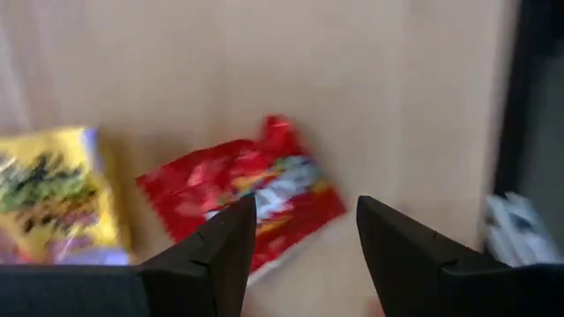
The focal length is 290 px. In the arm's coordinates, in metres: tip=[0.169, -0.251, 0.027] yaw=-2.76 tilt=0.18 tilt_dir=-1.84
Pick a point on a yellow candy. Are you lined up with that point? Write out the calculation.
Yellow candy: at (55, 195)
Where the gripper would land: (298, 187)
Gap right in the image ≈ -0.106 m
Gap up in the image ≈ 0.001 m
Image right, in the arm's axes = (cos(yaw), sin(yaw)) = (cos(-2.76), sin(-2.76)) = (-0.928, -0.372)
Image up, in the arm's axes = (-sin(yaw), cos(yaw)) = (0.372, -0.928)
Move = gap right * image right + gap up * image up = -0.106 * (-0.928, -0.372) + 0.001 * (0.372, -0.928) = (0.099, 0.039) m
Target = tip + move = (0.169, -0.251) + (0.099, 0.039) = (0.268, -0.212) m
Distance to move = sqrt(0.099^2 + 0.039^2) = 0.106 m
Lined up (within 0.02 m)? 0.106 >= 0.02, so no
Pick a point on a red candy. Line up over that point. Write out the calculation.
Red candy: at (275, 185)
Where the gripper would land: (298, 187)
Gap right in the image ≈ -0.011 m
Gap up in the image ≈ 0.001 m
Image right, in the arm's axes = (cos(yaw), sin(yaw)) = (cos(-2.76), sin(-2.76)) = (-0.928, -0.372)
Image up, in the arm's axes = (-sin(yaw), cos(yaw)) = (0.372, -0.928)
Move = gap right * image right + gap up * image up = -0.011 * (-0.928, -0.372) + 0.001 * (0.372, -0.928) = (0.011, 0.003) m
Target = tip + move = (0.169, -0.251) + (0.011, 0.003) = (0.180, -0.248) m
Distance to move = sqrt(0.011^2 + 0.003^2) = 0.011 m
Lined up before the move (within 0.02 m)? 0.011 < 0.02, so yes
